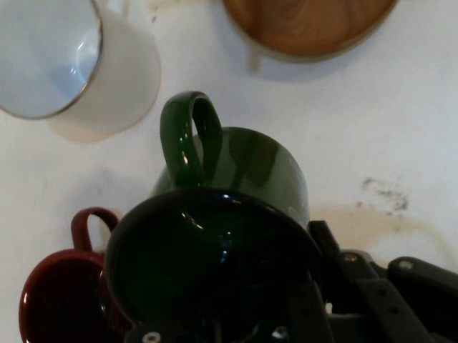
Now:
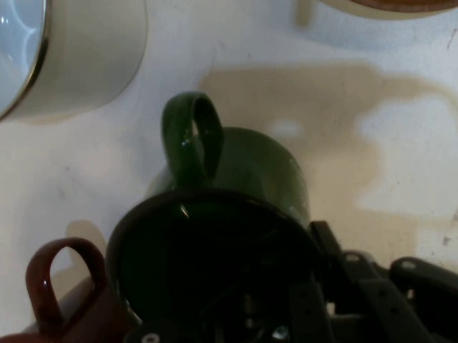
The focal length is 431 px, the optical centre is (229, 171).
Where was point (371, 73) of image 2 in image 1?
[298, 96]
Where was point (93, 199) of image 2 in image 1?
[119, 193]
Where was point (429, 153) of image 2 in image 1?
[338, 145]
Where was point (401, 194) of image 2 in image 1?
[324, 174]
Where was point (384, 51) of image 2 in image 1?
[305, 82]
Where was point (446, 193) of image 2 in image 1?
[352, 171]
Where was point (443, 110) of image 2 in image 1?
[344, 116]
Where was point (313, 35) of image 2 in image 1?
[261, 75]
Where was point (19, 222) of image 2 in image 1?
[67, 214]
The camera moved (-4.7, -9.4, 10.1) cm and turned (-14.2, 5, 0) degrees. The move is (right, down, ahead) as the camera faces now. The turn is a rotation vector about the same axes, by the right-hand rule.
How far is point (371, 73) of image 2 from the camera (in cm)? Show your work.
In image 1: (298, 96)
Lens distortion: small
With the camera's turn undone = (298, 96) rotated by (14.2, -5, 0) degrees = (264, -20)
Shift in x = 264 - 371 = -107 px
Pixels from centre = 264 - 229 = 35 px
Depth = (focal length × move right - pixels from centre × move ahead) / shift = (431 × (-4.7) - 35 × 10.1) / (-107) = (-2025.7 - 353.5) / (-107) = -2379.2 / (-107) = 22.2 cm
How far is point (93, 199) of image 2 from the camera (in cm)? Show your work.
In image 1: (119, 193)
Lens distortion: small
With the camera's turn undone = (119, 193) rotated by (14.2, -5, 0) degrees = (75, 84)
Shift in y = 84 - 199 = -115 px
Pixels from centre = 84 - 171 = -87 px
Depth = (focal length × move down - pixels from centre × move ahead) / shift = (431 × (-9.4) - (-87) × 10.1) / (-115) = (-4051.4 - (-878.7)) / (-115) = -3172.7 / (-115) = 27.6 cm
